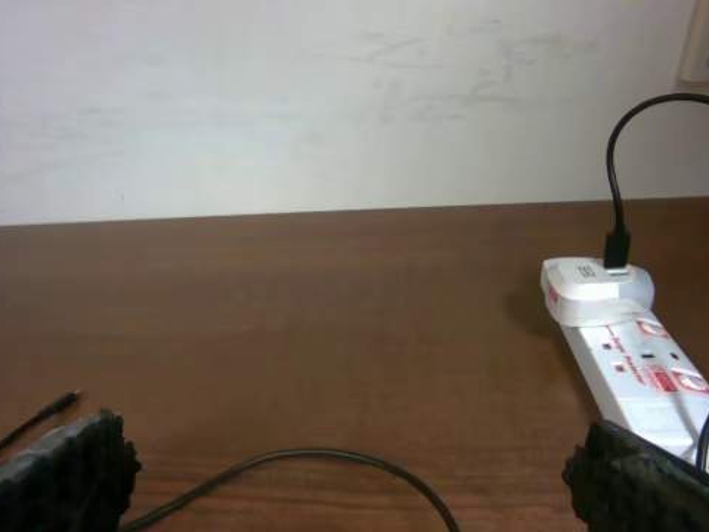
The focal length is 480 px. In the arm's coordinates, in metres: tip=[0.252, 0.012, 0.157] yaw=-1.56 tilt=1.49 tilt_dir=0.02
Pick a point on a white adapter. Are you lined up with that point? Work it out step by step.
White adapter: at (650, 390)
Where the gripper would land if it went straight down: below the image
Gap right in the image: about 0.170 m
Gap up in the image: about 0.153 m
Image right, in the arm's axes = (cos(yaw), sin(yaw)) = (cos(-1.56), sin(-1.56)) = (0.011, -1.000)
Image up, in the arm's axes = (-sin(yaw), cos(yaw)) = (1.000, 0.011)
Move = gap right * image right + gap up * image up = 0.170 * (0.011, -1.000) + 0.153 * (1.000, 0.011) = (0.155, -0.168) m
Goal = tip + move = (0.252, 0.012) + (0.155, -0.168) = (0.407, -0.156) m
Length of the move = sqrt(0.155^2 + (-0.168)^2) = 0.229 m
Lined up (within 0.02 m)? 0.229 >= 0.02, so no
